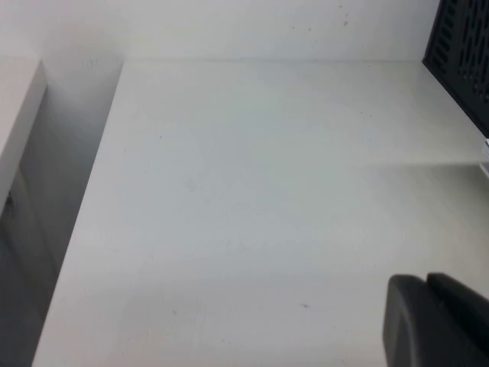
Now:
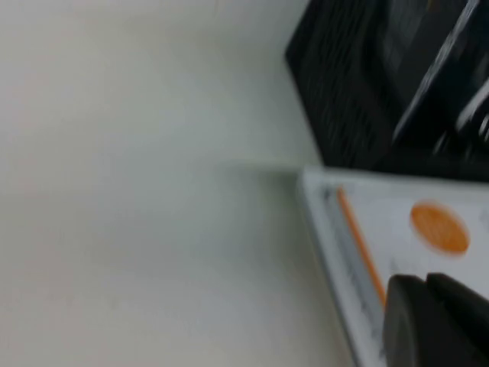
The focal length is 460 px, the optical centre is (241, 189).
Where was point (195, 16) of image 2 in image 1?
[327, 39]
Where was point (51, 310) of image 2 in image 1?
[242, 301]
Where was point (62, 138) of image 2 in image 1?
[224, 157]
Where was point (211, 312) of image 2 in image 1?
hidden
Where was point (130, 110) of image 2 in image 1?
[281, 128]
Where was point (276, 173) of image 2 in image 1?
[448, 163]
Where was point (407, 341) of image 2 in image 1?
on the gripper
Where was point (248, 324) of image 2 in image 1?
hidden
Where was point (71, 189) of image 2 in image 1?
[240, 196]
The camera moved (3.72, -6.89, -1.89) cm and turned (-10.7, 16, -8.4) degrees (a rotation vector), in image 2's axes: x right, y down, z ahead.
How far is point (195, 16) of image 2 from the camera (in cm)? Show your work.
Match in image 1: (327, 39)
Lens distortion: small
With the camera's turn undone = (327, 39) rotated by (10.7, -16, 8.4) degrees = (228, -53)
Shift in y = -53 - 16 = -69 px
Pixels from centre = -53 - 189 = -242 px
Depth = (focal length * move down - pixels from centre * move ahead) / shift = (460 * (-6.89) - (-242) * (-1.89)) / (-69) = (-3169.4 - 457.38) / (-69) = -3626.78 / (-69) = 52.6 cm
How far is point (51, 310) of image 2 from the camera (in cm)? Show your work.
Match in image 1: (242, 301)
Lens distortion: small
With the camera's turn undone = (242, 301) rotated by (10.7, -16, 8.4) degrees = (101, 205)
Shift in y = 205 - 310 = -105 px
Pixels from centre = 205 - 189 = 16 px
Depth = (focal length * move down - pixels from centre * move ahead) / shift = (460 * (-6.89) - 16 * (-1.89)) / (-105) = (-3169.4 - (-30.24)) / (-105) = -3139.16 / (-105) = 29.9 cm
